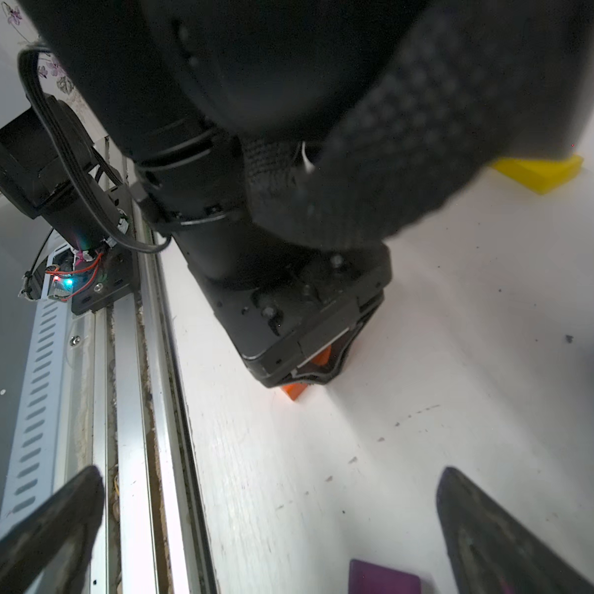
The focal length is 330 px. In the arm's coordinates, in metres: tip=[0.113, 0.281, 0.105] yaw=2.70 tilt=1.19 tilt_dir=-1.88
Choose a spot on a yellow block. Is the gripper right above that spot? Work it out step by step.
Yellow block: at (535, 174)
Spot straight below the gripper: (323, 534)
Gap right in the image: about 0.178 m
Gap up in the image: about 0.195 m
Image right, in the arm's axes = (cos(yaw), sin(yaw)) = (cos(2.70), sin(2.70)) = (-0.904, 0.427)
Image up, in the arm's axes = (-sin(yaw), cos(yaw)) = (-0.427, -0.904)
Move = gap right * image right + gap up * image up = 0.178 * (-0.904, 0.427) + 0.195 * (-0.427, -0.904) = (-0.244, -0.100) m
Target = tip + move = (0.113, 0.281) + (-0.244, -0.100) = (-0.131, 0.181) m
Distance to move = sqrt((-0.244)^2 + (-0.100)^2) = 0.264 m
Lined up (within 0.02 m)? 0.264 >= 0.02, so no
